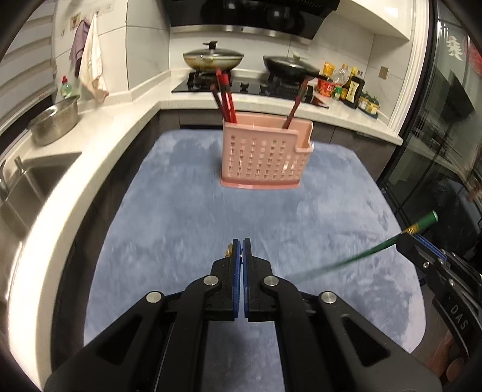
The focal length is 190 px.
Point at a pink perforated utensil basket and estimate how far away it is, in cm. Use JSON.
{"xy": [263, 155], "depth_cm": 35.0}
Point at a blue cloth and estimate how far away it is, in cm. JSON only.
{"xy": [176, 221], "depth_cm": 33.2}
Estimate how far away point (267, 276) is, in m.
0.085
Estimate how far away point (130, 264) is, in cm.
25.9
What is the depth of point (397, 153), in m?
0.850
